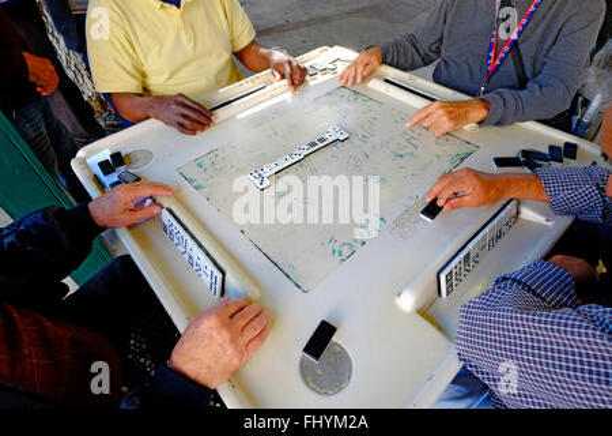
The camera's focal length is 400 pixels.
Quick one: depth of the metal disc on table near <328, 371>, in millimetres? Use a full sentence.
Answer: The metal disc on table near <328, 371> is at a depth of 634mm.
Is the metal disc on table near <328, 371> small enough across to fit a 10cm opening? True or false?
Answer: true
